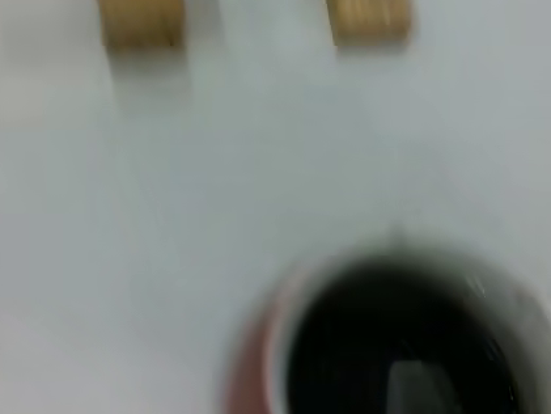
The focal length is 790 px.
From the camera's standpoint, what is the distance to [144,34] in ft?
1.072

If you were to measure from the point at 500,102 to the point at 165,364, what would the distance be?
18.7 centimetres

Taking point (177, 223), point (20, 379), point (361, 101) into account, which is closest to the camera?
point (20, 379)

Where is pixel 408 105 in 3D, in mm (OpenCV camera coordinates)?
(58, -44, 350)

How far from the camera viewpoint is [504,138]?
1.162ft

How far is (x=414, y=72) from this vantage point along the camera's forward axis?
0.356 metres

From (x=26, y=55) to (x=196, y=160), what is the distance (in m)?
0.082

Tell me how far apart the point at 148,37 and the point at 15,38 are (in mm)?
54

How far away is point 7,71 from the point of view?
1.047 feet

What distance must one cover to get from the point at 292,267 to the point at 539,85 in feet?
0.481

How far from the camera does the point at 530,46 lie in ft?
1.222

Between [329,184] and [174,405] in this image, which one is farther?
[329,184]

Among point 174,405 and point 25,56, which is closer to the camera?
point 174,405

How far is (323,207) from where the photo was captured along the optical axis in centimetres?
32.8

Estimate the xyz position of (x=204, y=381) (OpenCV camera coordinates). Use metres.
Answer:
(-0.026, 0.065, 0.298)

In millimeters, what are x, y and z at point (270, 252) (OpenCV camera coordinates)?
(-2, 18, 318)

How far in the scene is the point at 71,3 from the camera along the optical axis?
1.096 feet

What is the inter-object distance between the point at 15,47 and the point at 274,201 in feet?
0.404

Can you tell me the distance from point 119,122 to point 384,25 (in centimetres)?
12.5

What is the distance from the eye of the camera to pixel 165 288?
307 millimetres

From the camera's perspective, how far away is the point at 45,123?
0.316 m

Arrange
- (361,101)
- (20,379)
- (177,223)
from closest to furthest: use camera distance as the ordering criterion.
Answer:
(20,379)
(177,223)
(361,101)

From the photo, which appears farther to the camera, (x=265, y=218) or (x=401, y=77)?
(x=401, y=77)
